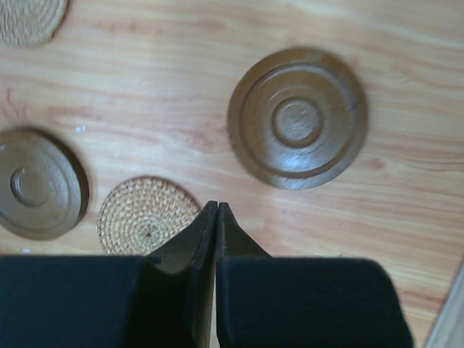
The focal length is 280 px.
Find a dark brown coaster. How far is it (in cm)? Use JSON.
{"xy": [299, 105], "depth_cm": 22.0}
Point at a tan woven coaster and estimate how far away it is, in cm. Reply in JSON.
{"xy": [147, 209], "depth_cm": 26.6}
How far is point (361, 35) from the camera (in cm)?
20.7
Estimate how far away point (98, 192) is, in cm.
26.7
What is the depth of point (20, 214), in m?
0.274
